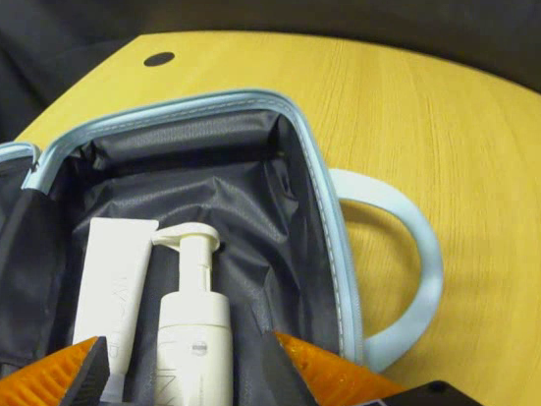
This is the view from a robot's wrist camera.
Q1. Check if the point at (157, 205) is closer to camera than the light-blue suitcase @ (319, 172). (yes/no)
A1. No

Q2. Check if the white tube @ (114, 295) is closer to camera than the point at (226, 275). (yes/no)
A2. Yes

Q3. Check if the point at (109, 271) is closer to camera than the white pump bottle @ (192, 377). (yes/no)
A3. No

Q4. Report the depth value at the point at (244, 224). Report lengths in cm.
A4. 25.1cm

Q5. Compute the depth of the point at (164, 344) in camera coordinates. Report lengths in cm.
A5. 15.0cm

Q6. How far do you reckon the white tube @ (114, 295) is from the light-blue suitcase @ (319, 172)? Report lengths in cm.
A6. 16.7cm

